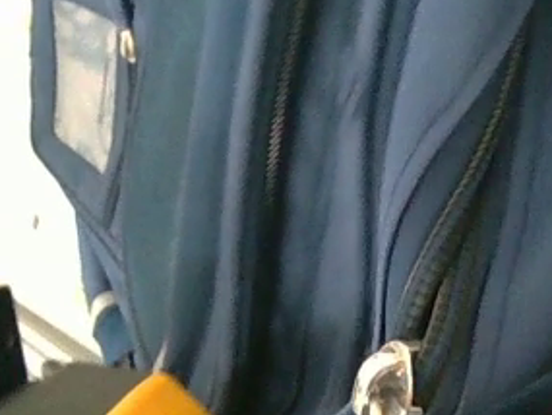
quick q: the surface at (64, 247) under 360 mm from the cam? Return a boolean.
False
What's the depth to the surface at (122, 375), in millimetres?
Roughly 216 mm from the viewpoint.
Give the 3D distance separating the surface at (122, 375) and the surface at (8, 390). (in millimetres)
~35 mm
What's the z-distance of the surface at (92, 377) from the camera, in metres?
Close to 0.22 m.
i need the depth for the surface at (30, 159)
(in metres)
Roughly 0.68 m from the viewpoint.
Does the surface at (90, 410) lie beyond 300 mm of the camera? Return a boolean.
False
